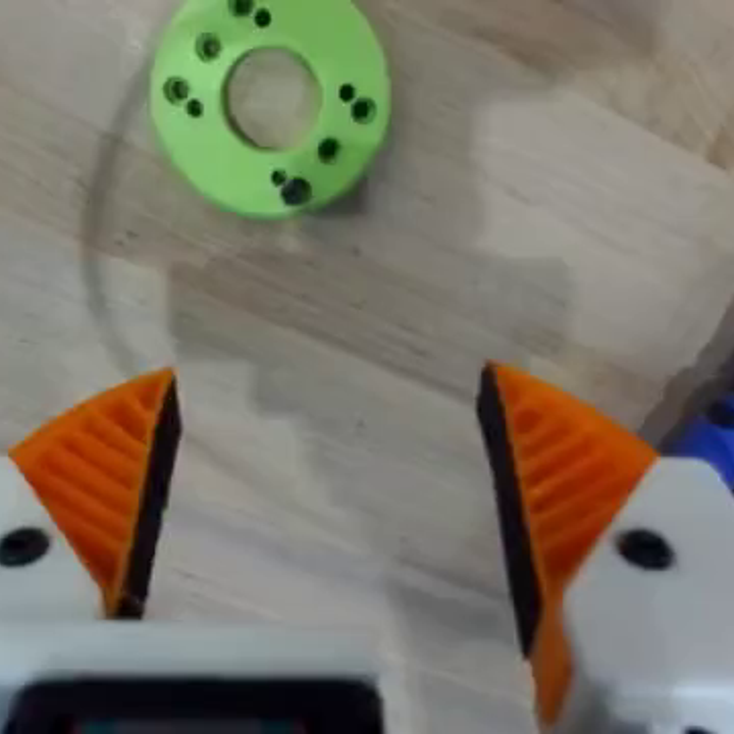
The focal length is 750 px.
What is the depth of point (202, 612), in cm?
37.9
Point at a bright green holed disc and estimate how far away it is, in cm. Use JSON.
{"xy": [268, 184], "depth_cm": 28.7}
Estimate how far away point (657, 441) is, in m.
0.356
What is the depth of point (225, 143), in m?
0.281
